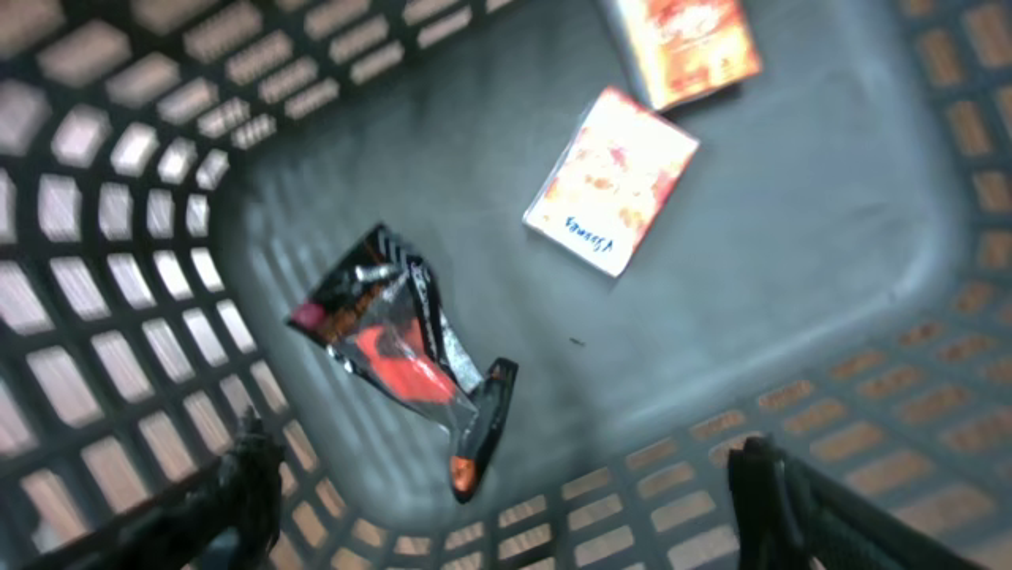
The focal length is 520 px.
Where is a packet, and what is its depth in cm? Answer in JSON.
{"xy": [370, 315], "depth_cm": 26.5}
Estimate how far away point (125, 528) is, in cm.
6.3
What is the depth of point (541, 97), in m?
0.268
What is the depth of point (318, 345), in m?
0.284
